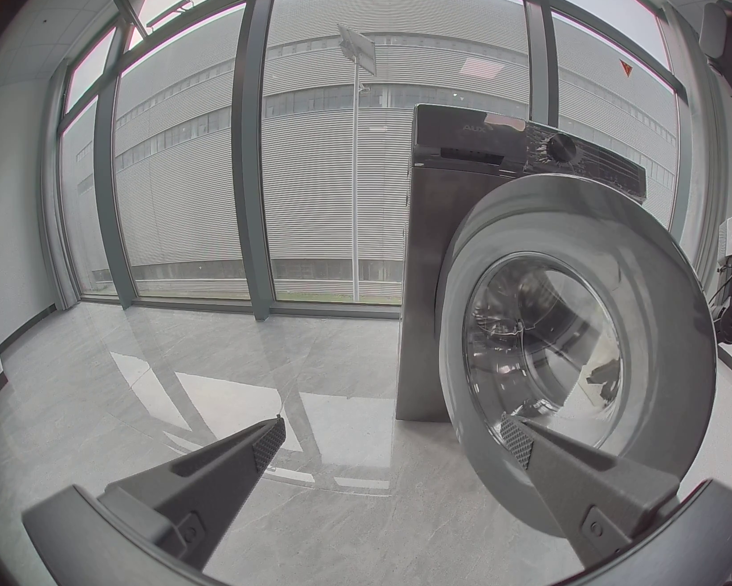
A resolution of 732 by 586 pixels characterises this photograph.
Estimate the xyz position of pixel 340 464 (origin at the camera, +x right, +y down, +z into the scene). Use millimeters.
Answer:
(-81, 479, 557)

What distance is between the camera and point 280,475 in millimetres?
516

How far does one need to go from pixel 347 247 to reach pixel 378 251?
0.558 ft

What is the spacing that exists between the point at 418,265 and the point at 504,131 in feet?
1.034

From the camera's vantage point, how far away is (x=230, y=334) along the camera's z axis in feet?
3.854

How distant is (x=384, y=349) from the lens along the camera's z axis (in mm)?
1064

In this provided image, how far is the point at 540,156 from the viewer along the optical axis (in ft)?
1.085

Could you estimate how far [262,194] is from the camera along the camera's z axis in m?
1.181

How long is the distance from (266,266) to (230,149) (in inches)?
27.33

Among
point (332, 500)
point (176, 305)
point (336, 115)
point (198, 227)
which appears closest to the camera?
point (332, 500)

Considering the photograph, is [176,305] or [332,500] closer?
[332,500]

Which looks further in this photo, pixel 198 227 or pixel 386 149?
pixel 198 227

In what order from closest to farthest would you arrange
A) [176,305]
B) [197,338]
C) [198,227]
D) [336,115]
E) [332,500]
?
[332,500], [336,115], [197,338], [198,227], [176,305]

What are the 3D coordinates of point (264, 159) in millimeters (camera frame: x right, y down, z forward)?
(-555, -716, 1106)

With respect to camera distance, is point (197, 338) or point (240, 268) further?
point (240, 268)

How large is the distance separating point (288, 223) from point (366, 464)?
1.179 meters

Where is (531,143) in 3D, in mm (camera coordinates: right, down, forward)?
(304, -289, 327)

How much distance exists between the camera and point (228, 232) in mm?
1261

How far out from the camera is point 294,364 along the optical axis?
96.1cm

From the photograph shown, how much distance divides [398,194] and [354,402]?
3.162 ft

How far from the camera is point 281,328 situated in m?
1.237

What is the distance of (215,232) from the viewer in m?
1.270

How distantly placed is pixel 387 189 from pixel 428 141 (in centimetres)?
78.1
